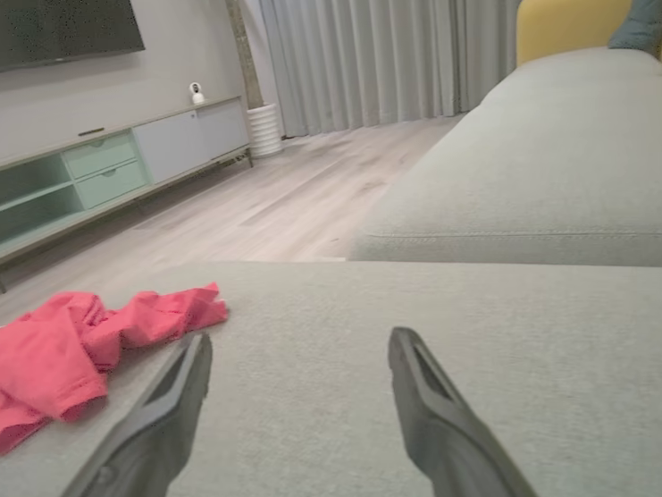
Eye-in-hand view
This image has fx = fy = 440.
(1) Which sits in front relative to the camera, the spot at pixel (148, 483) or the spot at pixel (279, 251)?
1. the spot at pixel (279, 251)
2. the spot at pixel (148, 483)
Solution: 2
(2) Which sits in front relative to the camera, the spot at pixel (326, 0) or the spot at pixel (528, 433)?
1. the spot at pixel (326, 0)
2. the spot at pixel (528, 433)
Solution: 2
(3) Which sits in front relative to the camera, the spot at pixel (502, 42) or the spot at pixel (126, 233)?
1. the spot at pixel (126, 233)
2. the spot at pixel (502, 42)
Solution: 1
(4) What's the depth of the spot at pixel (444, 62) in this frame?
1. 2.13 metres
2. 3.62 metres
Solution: 2
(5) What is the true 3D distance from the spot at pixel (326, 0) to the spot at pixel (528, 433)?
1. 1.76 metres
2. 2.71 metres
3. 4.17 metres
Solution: 3
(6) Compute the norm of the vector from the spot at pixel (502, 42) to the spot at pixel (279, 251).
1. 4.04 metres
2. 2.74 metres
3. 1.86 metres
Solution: 2
